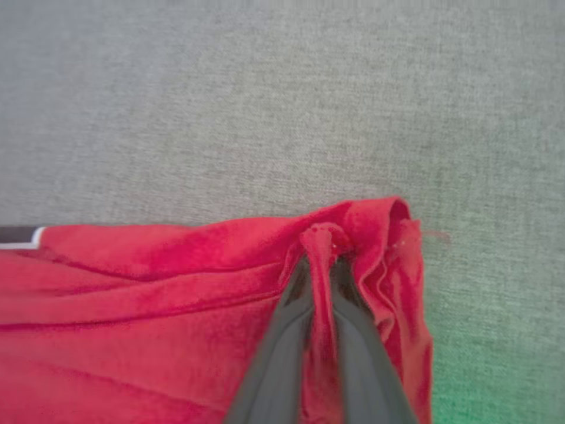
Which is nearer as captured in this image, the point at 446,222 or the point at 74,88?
the point at 446,222

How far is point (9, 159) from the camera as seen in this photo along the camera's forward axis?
0.160 metres

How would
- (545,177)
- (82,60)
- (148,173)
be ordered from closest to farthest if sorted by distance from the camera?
(545,177) → (148,173) → (82,60)

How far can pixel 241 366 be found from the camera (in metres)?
0.097

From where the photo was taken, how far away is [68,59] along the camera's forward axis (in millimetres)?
175

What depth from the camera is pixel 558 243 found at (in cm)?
8.7

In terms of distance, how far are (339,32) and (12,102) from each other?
0.598 feet

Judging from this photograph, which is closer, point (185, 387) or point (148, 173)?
point (185, 387)

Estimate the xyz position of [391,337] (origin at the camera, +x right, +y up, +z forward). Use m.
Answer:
(0.033, -0.038, 0.084)

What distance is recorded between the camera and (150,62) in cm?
15.7

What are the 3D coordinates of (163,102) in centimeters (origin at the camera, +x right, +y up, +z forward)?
(-5.6, 5.2, 14.5)

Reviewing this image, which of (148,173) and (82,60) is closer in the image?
(148,173)

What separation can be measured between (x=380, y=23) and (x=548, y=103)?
8.0cm

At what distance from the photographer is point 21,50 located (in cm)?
19.3

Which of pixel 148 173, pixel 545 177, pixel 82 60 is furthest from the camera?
pixel 82 60

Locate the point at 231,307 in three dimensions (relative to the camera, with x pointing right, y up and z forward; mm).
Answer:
(-17, -33, 102)

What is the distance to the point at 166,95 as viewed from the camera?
0.147 metres

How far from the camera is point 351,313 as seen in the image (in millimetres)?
70

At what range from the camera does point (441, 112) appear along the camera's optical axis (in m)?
0.111

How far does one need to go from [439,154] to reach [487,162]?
0.69 inches

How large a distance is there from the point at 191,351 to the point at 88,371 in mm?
39

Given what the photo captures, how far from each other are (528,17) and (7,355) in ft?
0.839

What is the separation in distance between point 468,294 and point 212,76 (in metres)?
0.143
